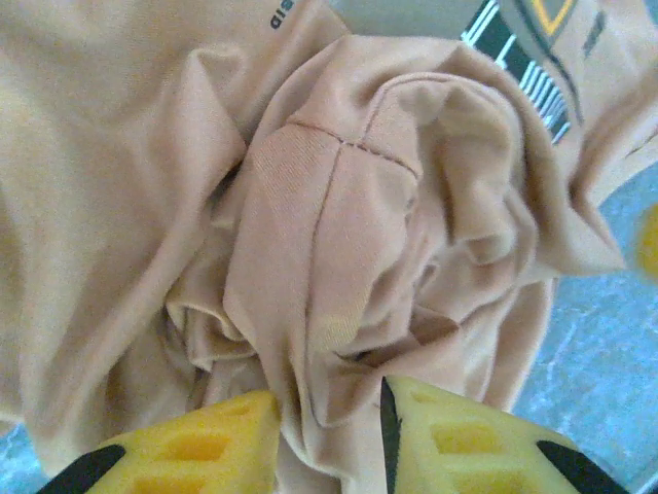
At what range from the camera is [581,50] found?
16.1 cm

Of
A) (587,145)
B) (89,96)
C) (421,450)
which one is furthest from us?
(587,145)

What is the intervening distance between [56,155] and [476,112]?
0.315 feet

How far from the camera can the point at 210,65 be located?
98mm

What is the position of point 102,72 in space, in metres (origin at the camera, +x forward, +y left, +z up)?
(0.086, 0.048, 0.038)

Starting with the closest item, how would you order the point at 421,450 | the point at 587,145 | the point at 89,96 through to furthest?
the point at 421,450 → the point at 89,96 → the point at 587,145

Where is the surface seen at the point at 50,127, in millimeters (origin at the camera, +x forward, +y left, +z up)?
(83, 56, 25)

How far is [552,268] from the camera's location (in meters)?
0.152

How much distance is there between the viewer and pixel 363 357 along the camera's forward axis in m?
0.120

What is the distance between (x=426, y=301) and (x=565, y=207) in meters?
0.057

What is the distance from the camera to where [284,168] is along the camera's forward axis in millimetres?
90

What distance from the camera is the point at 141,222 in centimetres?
9.5

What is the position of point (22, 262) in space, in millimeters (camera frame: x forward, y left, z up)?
(88, 66, -3)

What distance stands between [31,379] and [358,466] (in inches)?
3.41

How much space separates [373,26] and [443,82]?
32 mm

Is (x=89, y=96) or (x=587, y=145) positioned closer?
(x=89, y=96)

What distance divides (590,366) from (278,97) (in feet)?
0.900

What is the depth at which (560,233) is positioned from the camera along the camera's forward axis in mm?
139

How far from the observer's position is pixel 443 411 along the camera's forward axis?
2.93 inches

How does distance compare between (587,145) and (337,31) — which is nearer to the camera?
(337,31)

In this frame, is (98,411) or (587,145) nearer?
(98,411)

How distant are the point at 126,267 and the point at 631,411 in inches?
14.74

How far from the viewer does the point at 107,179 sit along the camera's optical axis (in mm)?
91
